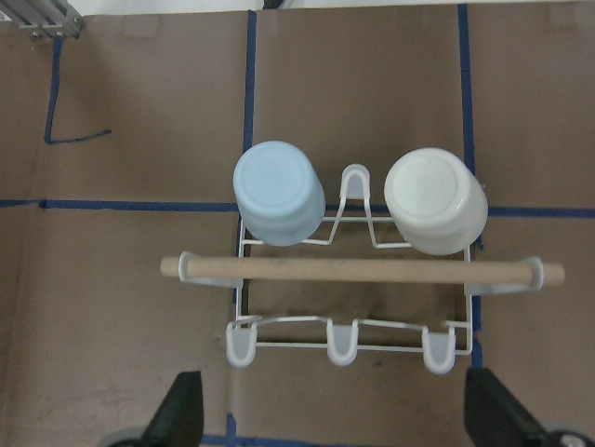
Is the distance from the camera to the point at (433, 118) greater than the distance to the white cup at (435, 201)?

yes

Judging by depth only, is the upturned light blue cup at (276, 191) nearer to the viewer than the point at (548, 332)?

yes

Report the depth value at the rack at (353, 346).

about 27.9 cm

